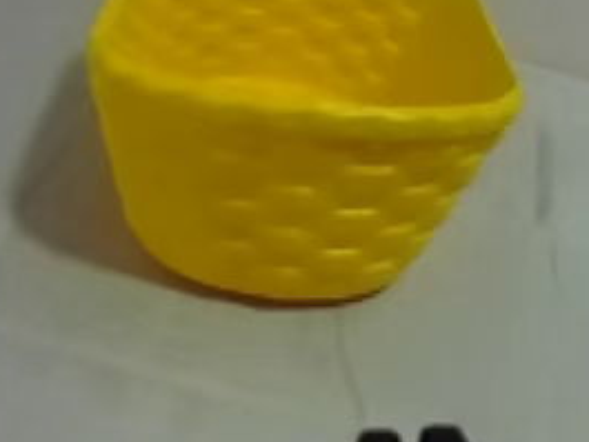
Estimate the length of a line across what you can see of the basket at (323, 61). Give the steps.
Physical size ≈ 16.9 cm
Opposite edges: (89, 68), (482, 152)
Apparent size = sqrt((482 - 89)^2 + (152 - 68)^2) = 402 px
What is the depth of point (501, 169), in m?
0.542
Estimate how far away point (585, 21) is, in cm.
64.5
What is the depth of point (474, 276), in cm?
45.5
